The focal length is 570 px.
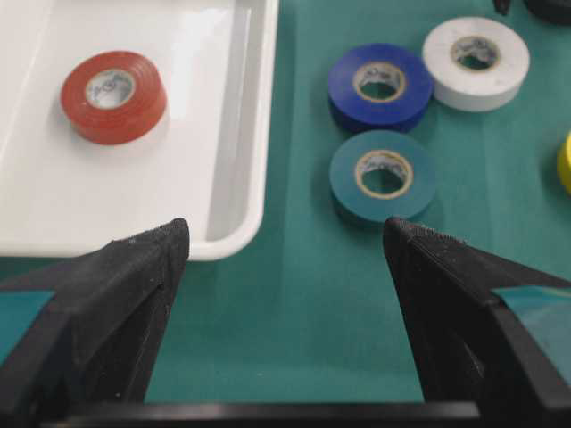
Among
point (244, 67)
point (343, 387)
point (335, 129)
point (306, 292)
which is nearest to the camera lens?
point (343, 387)

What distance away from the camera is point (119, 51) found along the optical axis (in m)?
0.434

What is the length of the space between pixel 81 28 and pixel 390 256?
0.416 metres

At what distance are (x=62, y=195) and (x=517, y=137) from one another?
0.328 meters

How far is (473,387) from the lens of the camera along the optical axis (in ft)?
0.413

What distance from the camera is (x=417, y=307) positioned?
14.0cm

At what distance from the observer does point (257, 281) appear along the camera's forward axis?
1.198 feet

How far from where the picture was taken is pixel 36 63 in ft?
1.516

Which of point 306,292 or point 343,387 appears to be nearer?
point 343,387

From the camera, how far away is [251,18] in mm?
475

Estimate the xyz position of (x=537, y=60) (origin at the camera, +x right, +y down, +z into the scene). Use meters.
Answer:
(0.197, -0.118, 0.441)

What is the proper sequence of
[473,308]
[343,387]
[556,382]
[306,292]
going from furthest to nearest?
[306,292] > [343,387] > [473,308] > [556,382]

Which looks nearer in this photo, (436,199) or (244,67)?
(436,199)

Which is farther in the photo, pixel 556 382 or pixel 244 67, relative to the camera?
pixel 244 67

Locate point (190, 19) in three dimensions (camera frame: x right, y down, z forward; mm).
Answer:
(-79, -164, 480)

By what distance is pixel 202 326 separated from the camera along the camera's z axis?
352mm

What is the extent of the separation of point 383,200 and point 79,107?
22.7 cm

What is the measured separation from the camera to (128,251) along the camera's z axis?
127 mm

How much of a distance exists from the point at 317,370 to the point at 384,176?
143 millimetres

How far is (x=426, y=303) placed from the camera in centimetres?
13.5

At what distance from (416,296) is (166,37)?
1.285 feet

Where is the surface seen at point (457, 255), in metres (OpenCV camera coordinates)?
(0.039, 0.010, 0.126)

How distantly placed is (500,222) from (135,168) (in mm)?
257
